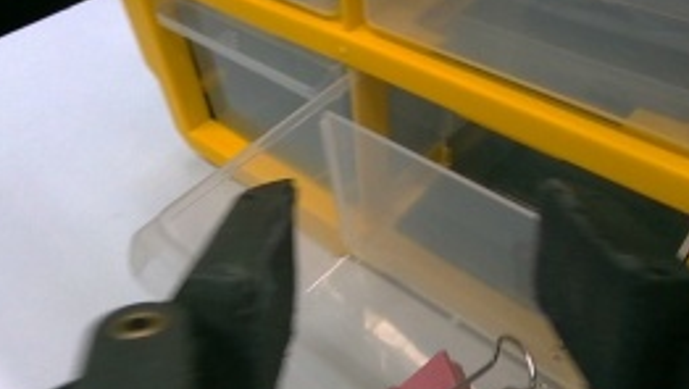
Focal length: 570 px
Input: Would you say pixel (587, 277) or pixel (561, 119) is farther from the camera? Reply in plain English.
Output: Between pixel (587, 277) and pixel (561, 119), the object deeper in the scene is pixel (561, 119).
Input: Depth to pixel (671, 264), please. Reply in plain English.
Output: Along the camera's viewing axis, pixel (671, 264) is 2.9 inches out.
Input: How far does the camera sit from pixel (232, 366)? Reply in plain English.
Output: Looking through the camera, pixel (232, 366) is about 2.9 inches away.
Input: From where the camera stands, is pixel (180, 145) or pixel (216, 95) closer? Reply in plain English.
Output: Out of pixel (180, 145) and pixel (216, 95), closest to the camera is pixel (216, 95).
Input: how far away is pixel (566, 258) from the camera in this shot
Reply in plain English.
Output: In this image, the depth of pixel (566, 258) is roughly 3.6 inches.
